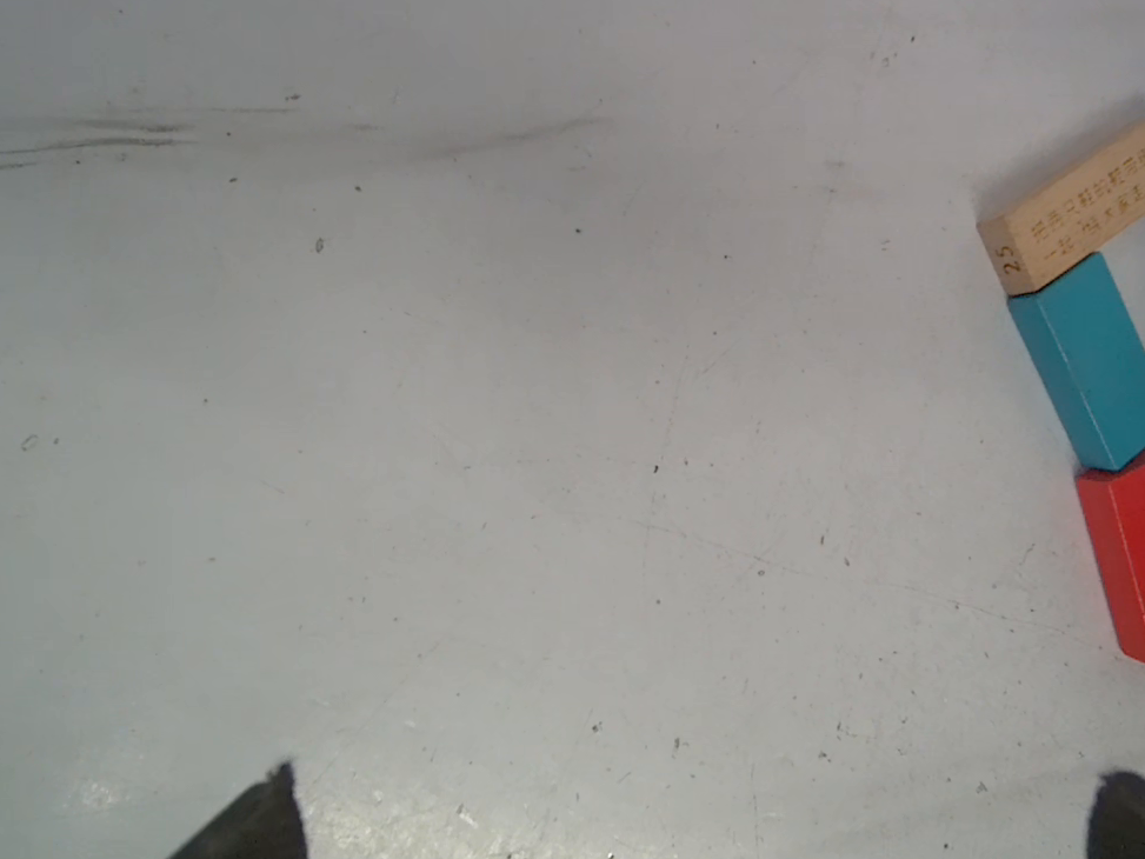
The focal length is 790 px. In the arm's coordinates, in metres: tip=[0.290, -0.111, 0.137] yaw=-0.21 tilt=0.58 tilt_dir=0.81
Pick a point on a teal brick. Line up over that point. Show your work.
Teal brick: pixel (1072, 321)
Going straight down, the gripper lands at: (510, 567)
Error right in the picture ≈ 0.169 m
Error up in the picture ≈ 0.063 m
Picture right, in the arm's axes = (cos(yaw), sin(yaw)) = (cos(-0.21), sin(-0.21)) = (0.978, -0.208)
Picture up, in the arm's axes = (-sin(yaw), cos(yaw)) = (0.208, 0.978)
Move = error right * picture right + error up * picture up = 0.169 * (0.978, -0.208) + 0.063 * (0.208, 0.978) = (0.178, 0.026) m
Goal = tip + move = (0.290, -0.111) + (0.178, 0.026) = (0.468, -0.085) m
Distance to move = sqrt(0.178^2 + 0.026^2) = 0.180 m
Already lined up (within 0.02 m)? 0.180 >= 0.02, so no
